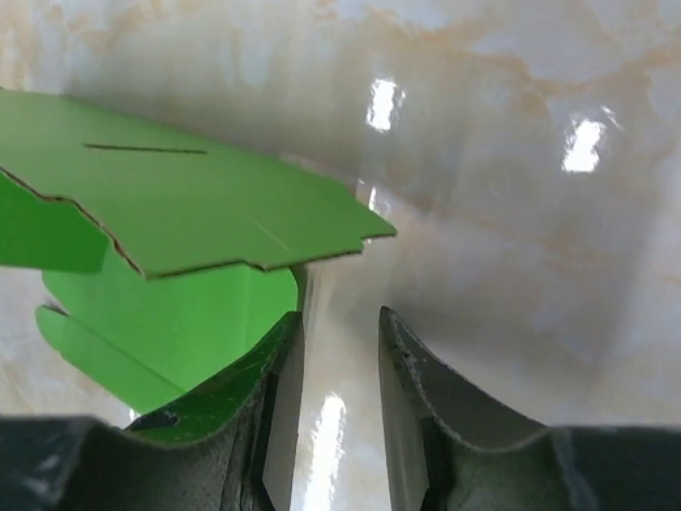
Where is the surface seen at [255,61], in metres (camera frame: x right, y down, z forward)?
(-0.026, -0.060, 0.159)

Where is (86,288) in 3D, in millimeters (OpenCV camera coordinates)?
(-117, 15, 237)

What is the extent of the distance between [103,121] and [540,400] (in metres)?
0.156

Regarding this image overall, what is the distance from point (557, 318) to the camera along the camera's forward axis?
0.405 ft

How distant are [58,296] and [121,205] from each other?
19.2cm

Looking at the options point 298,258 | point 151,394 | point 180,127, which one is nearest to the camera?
point 298,258

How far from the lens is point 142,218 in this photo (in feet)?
0.292

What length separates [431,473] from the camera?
0.200 feet

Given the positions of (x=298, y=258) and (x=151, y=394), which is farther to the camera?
(x=151, y=394)

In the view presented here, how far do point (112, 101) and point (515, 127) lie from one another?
0.157 m

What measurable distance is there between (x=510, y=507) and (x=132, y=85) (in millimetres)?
196

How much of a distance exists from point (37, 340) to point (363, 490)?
0.682ft

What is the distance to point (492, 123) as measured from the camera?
12.3 centimetres

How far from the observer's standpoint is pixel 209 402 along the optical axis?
0.272ft

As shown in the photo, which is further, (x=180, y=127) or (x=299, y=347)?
(x=180, y=127)

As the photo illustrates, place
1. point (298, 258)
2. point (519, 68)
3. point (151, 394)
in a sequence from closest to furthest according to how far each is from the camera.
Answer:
point (298, 258) < point (519, 68) < point (151, 394)

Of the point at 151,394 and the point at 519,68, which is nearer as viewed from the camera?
the point at 519,68

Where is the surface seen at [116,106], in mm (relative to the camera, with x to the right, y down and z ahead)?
(-87, -58, 201)

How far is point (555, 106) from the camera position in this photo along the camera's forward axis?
0.374ft

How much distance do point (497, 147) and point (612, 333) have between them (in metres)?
0.051

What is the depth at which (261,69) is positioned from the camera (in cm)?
15.8

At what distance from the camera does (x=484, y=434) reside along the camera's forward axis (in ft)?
0.222

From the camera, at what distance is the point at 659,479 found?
3.1 cm
